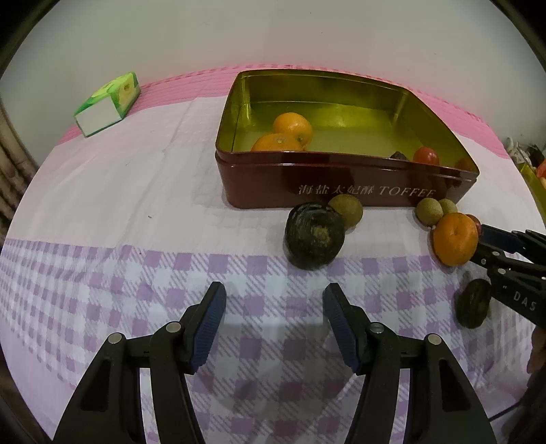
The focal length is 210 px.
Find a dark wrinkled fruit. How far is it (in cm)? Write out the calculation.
Location: (315, 229)
Edges: (284, 233), (344, 239)
Apparent size = √((344 - 284)² + (239 - 233)²) = 60 px
Physical size ≈ 3.7 cm
Depth = focal length · physical size / apparent size = 210 · 3.7 / 60 = 12.9 cm
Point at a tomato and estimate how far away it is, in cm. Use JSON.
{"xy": [425, 154], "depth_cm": 15.8}
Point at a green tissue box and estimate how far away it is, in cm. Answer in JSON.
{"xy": [118, 97], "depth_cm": 22.8}
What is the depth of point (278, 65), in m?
0.326
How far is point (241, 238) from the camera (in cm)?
14.2
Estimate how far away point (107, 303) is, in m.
0.113
